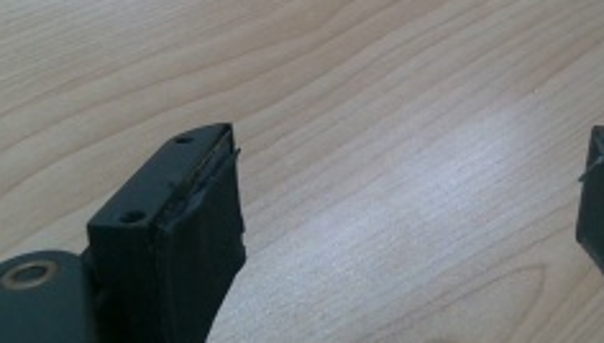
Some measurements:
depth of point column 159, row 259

Close to 80mm.

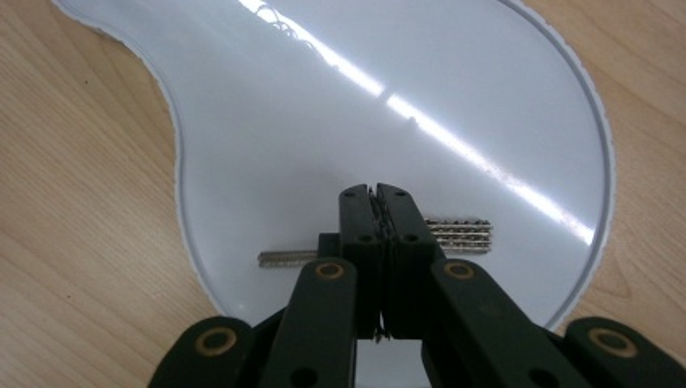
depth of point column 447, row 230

Close to 139mm.

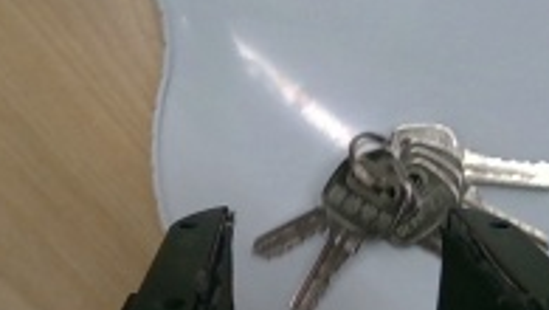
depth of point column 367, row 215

Close to 188mm.

